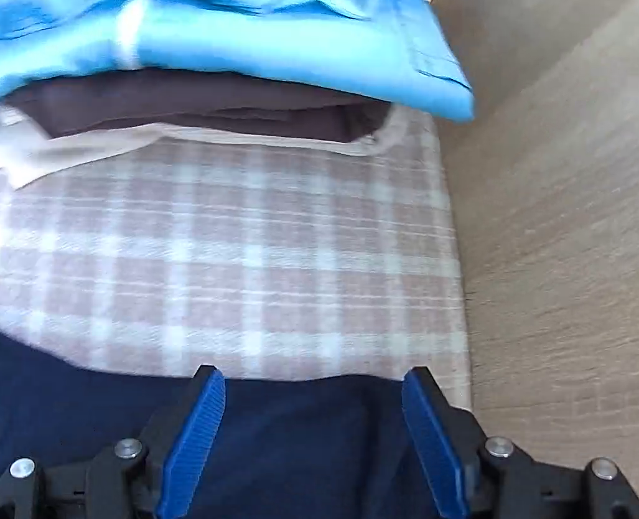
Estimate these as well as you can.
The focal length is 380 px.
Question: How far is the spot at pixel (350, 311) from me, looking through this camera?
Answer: Approx. 23.0 centimeters

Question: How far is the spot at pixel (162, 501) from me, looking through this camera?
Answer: Approx. 5.9 centimeters

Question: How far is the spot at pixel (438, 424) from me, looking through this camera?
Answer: Approx. 8.2 centimeters

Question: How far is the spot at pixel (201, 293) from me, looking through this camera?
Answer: Approx. 21.2 centimeters

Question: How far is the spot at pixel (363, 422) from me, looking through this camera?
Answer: Approx. 21.3 centimeters

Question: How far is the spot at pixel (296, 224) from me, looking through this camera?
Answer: Approx. 23.9 centimeters

